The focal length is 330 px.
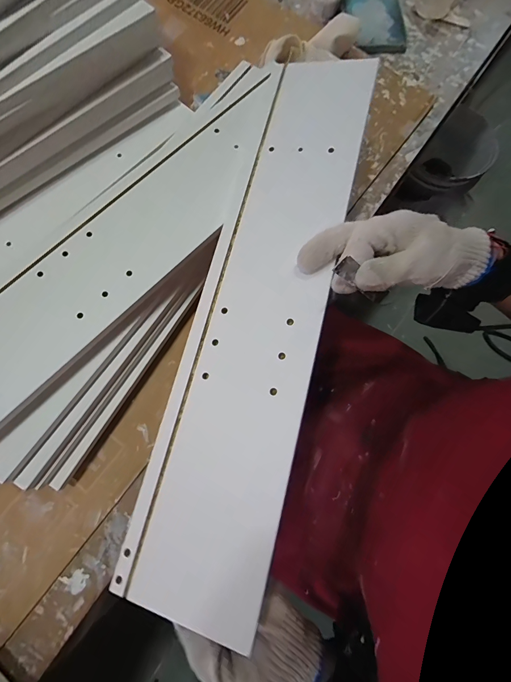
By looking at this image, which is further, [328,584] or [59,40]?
[59,40]

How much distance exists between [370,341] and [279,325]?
0.236 m

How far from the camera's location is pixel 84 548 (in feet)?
1.157

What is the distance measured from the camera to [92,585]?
1.135ft

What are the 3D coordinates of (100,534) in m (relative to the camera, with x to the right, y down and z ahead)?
(-0.170, 0.212, 0.358)

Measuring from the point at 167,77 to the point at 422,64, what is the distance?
1.333ft

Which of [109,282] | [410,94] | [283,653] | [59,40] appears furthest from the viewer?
[410,94]

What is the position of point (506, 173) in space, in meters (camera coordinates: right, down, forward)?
(0.995, -0.664, 1.295)

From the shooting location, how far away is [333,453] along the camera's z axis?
0.353 metres

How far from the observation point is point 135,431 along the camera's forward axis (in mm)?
379

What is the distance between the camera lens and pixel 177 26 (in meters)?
0.520

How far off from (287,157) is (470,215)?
56.54 inches

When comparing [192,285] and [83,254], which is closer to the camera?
[83,254]

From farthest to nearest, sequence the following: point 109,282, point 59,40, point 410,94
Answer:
point 410,94 > point 59,40 > point 109,282

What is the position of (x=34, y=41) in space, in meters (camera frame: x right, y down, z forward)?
(-0.245, -0.332, 0.363)

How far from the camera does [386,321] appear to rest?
73.0 centimetres

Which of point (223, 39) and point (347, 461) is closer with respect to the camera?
point (347, 461)

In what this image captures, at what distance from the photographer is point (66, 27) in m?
0.370

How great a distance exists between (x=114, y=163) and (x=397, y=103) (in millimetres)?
427

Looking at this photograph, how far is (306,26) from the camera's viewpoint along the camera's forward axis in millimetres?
527

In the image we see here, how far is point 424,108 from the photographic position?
49.0cm

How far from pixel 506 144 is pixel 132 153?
1783 mm

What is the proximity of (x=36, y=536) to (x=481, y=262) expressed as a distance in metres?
0.520
